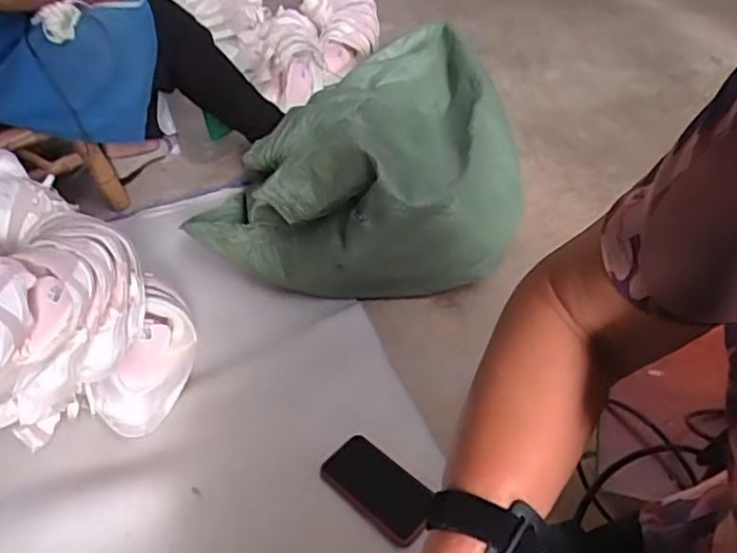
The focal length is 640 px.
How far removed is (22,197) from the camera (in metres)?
1.06

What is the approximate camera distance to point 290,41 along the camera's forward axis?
6.893 feet

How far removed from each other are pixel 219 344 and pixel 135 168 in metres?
0.79

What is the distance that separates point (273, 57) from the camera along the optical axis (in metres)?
2.08

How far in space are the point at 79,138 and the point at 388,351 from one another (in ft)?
2.74

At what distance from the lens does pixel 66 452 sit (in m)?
0.97

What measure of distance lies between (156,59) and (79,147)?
258 millimetres

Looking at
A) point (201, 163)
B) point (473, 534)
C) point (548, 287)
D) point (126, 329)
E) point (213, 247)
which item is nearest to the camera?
point (473, 534)

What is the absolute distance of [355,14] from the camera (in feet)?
7.31

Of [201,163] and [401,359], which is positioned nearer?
[401,359]

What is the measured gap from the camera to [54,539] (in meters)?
0.86

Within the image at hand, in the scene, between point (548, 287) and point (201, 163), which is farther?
point (201, 163)

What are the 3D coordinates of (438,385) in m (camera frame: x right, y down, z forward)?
(0.112, 0.175, 1.024)

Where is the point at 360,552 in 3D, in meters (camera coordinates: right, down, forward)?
(-0.010, 0.358, 0.826)

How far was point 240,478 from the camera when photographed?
36.66 inches

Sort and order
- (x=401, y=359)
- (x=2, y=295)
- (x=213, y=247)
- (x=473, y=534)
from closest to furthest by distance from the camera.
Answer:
(x=473, y=534)
(x=2, y=295)
(x=401, y=359)
(x=213, y=247)

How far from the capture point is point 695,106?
5.150 feet

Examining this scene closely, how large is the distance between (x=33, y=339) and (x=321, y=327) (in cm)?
44.7

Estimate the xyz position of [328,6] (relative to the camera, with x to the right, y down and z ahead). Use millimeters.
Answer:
(-132, -885, 2086)

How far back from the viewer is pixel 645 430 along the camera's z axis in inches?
24.26

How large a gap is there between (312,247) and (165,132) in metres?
0.75

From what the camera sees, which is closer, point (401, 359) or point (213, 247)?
point (401, 359)

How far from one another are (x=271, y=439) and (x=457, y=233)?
17.96 inches
